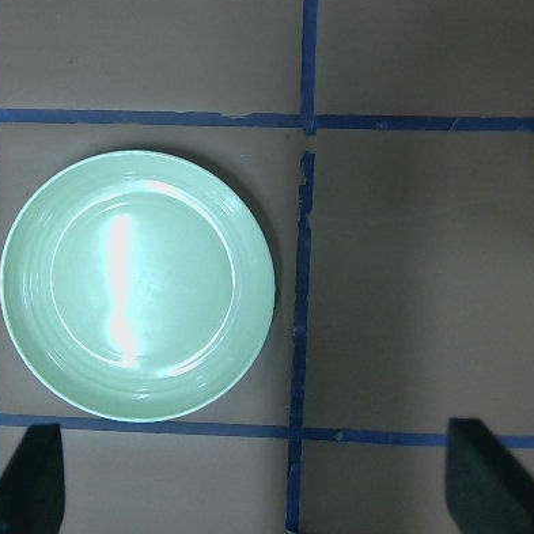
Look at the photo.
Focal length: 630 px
[request] How far across, left or right, is the green plate @ (139, 281) from the jaws?
[reply] 6.0cm left
[request] Give the along-axis distance from the fingertip plane to the green plate @ (139, 281).
[reply] 31.7cm
